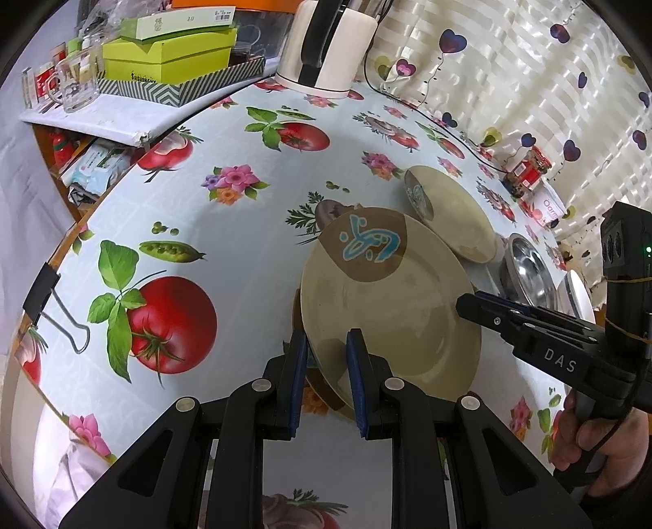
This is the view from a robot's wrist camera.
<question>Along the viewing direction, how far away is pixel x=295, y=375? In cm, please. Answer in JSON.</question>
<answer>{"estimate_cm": 8.4}</answer>
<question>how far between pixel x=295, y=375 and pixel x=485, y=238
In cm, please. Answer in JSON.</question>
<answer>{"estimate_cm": 29.7}</answer>
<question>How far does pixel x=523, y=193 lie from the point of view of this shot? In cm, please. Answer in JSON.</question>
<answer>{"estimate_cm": 43.2}</answer>
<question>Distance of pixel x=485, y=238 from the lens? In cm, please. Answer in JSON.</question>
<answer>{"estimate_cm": 27.0}</answer>
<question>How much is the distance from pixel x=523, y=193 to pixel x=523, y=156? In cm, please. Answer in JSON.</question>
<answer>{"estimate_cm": 12.8}</answer>
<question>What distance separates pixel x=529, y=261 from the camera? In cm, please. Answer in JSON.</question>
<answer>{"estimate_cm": 26.9}</answer>
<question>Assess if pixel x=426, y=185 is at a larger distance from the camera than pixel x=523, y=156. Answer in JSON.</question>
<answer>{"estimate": false}</answer>
